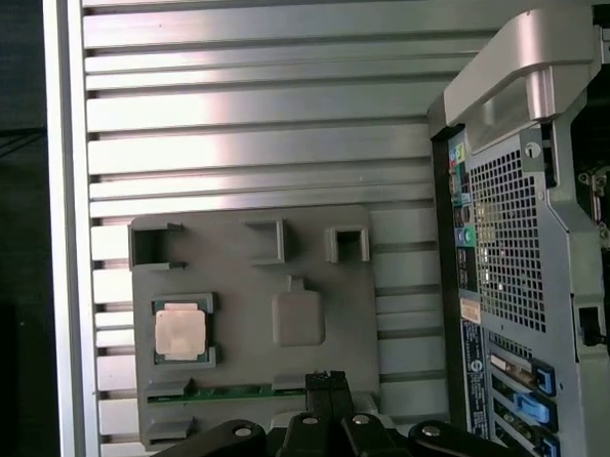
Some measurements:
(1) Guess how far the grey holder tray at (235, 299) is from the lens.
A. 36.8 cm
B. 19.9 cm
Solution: A.
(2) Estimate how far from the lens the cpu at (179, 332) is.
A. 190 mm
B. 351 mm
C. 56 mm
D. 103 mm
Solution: B.
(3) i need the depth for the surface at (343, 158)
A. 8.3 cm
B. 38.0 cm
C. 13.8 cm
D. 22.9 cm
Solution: B.
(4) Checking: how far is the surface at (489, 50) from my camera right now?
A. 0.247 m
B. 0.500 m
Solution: A.
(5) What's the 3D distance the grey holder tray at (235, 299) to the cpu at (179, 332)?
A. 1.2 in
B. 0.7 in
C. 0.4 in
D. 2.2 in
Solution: D.
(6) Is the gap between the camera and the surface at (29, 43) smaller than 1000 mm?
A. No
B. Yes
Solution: A.
